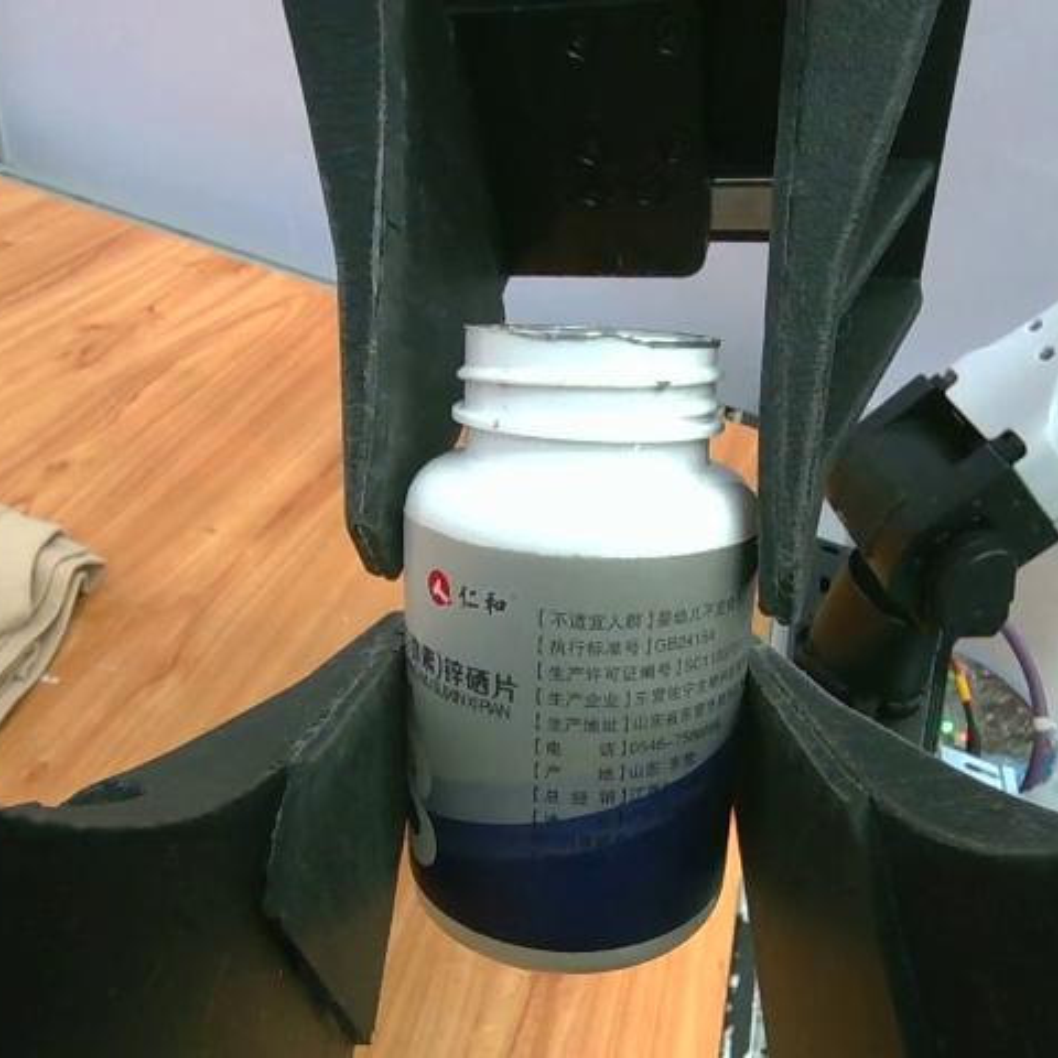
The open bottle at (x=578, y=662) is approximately 4.6 centimeters in width.
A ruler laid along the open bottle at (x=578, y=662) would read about 8.3 centimeters.
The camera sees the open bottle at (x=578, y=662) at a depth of 10.3 centimeters.
